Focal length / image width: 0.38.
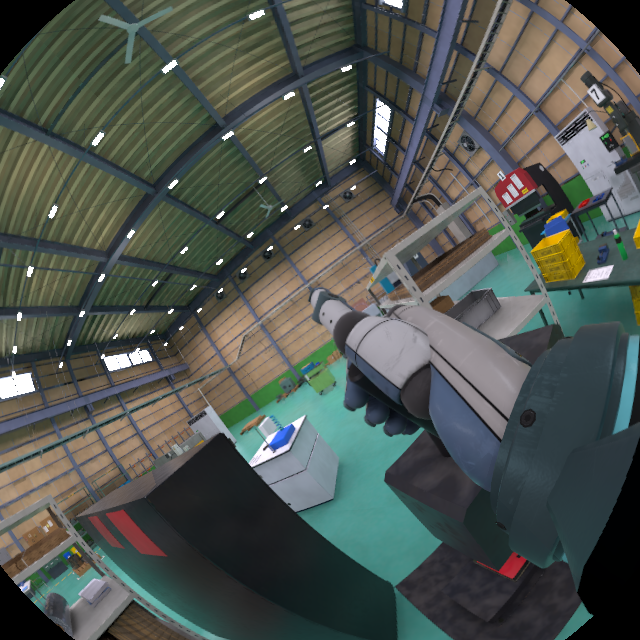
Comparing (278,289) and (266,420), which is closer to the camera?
(266,420)

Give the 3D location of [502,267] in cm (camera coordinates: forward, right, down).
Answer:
(599.2, 571.4, -164.4)

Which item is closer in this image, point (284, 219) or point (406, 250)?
point (406, 250)

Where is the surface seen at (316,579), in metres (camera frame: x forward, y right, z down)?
(0.610, -0.015, 1.109)

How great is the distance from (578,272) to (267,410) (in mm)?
13128

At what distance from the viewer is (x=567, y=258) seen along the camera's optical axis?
51.28 inches

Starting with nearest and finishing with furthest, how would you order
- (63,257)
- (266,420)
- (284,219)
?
1. (266,420)
2. (63,257)
3. (284,219)

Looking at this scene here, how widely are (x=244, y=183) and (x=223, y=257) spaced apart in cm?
525.8

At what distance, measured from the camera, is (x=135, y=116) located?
10.931 feet

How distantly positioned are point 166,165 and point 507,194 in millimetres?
9475

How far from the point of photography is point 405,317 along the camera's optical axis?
0.106 m

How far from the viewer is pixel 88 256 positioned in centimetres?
523.5

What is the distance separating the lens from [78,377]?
7436mm

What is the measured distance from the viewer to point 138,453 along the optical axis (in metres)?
8.317

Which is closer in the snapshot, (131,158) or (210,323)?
(131,158)

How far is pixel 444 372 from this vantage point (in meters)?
0.066

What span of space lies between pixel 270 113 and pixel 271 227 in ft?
25.228

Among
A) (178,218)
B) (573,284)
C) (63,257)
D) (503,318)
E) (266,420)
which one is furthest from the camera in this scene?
(178,218)

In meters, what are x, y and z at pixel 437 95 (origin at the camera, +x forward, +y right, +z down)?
(4.049, 3.219, -6.151)

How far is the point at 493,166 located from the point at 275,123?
7715 mm

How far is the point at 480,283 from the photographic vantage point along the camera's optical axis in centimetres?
646.1

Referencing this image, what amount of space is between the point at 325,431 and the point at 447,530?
4.827 m

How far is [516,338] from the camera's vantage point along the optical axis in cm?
43.0
